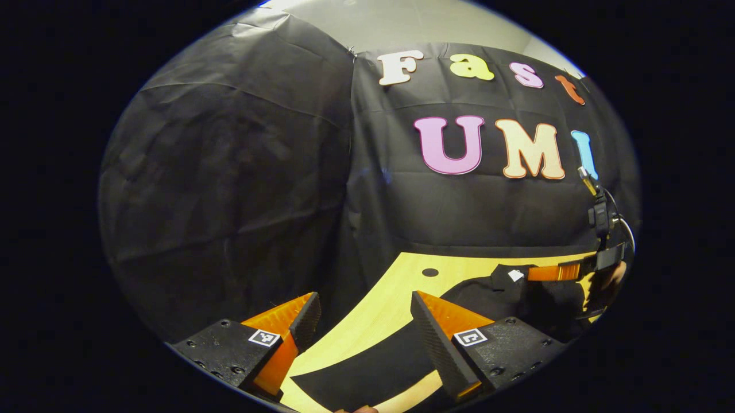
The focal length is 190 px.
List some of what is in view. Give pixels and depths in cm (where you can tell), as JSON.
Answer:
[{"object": "wooden table", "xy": [395, 287], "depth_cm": 43.0}, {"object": "white tag", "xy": [515, 276]}]

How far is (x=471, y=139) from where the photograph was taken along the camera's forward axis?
611mm

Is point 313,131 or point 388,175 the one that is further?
point 388,175

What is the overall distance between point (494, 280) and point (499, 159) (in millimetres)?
532

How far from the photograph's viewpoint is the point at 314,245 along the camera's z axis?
613 millimetres

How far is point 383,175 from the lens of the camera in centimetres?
86.4

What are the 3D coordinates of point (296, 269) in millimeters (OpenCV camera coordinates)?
(-219, 213, 502)

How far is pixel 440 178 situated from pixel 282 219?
0.63 m

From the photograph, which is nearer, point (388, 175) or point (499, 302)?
point (499, 302)

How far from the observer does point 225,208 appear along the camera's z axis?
0.29m

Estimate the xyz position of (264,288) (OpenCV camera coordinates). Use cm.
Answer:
(-25.9, 23.0, 36.4)

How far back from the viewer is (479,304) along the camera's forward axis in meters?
0.28

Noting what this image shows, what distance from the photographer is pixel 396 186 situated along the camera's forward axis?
0.84 m

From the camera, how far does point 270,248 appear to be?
0.41 metres

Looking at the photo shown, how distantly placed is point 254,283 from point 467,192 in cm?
81.4

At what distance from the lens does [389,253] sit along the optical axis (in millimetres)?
928

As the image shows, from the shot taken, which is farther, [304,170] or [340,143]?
[340,143]

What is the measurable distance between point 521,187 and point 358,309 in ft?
2.54
